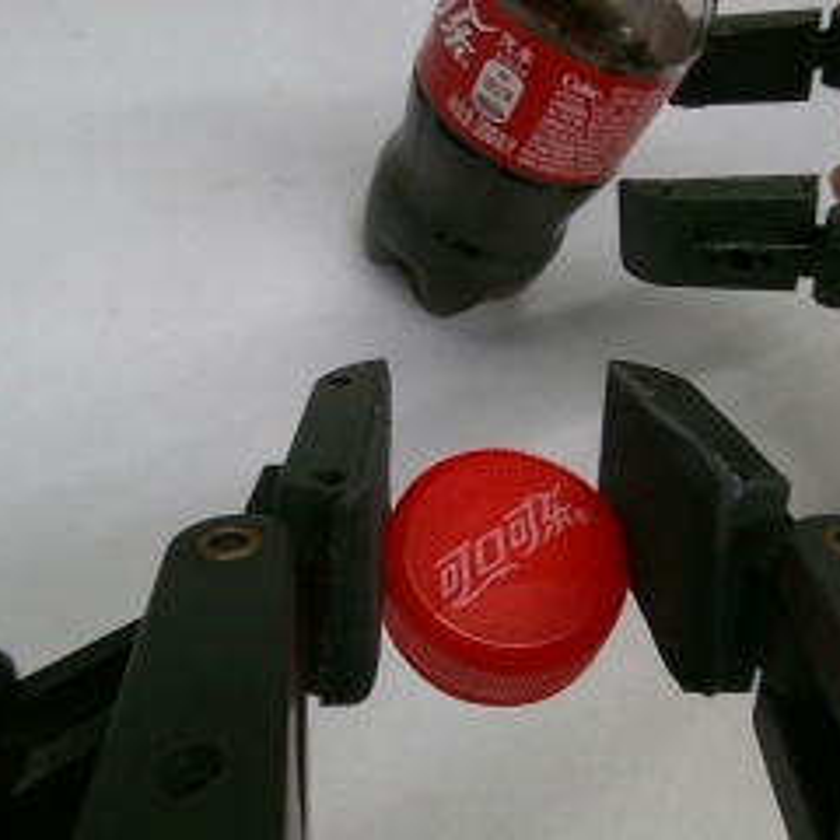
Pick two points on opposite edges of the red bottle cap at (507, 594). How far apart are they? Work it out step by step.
Physical span ≈ 3.1 cm
Edges: (507, 449), (507, 705)
Span in the image = 705 − 449 = 256 px
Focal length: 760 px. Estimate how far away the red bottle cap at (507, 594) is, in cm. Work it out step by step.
Depth = focal length × physical span / span in the image = 760 × 3.1 / 256 = 9.2 cm
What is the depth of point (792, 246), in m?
0.162
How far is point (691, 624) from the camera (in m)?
0.085
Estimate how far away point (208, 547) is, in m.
0.074
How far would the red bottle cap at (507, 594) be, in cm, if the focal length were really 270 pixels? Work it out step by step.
Depth = focal length × physical span / span in the image = 270 × 3.1 / 256 = 3.3 cm
